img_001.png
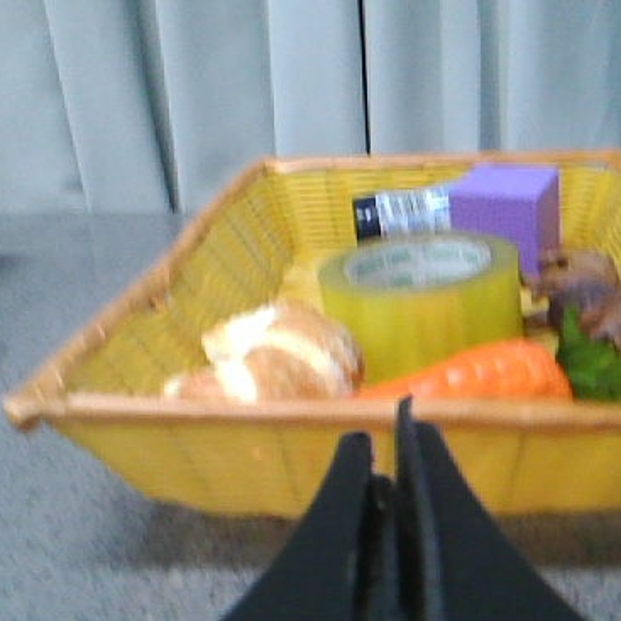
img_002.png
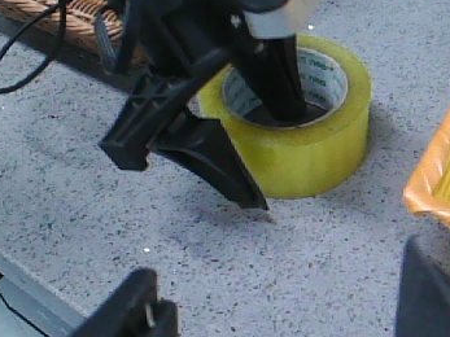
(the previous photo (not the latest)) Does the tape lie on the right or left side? right
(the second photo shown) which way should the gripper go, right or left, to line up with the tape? right
